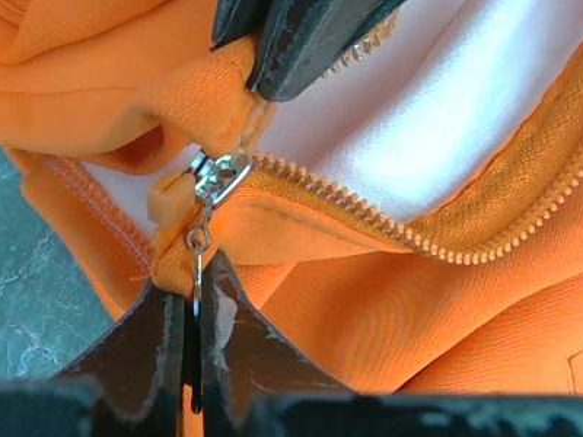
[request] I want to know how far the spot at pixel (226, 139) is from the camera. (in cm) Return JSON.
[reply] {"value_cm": 10.4}
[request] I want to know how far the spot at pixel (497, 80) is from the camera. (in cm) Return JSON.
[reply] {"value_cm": 15.6}
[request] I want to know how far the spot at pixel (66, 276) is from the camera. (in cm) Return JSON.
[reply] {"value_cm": 21.9}
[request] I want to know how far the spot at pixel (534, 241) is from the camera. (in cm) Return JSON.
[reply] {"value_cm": 17.7}
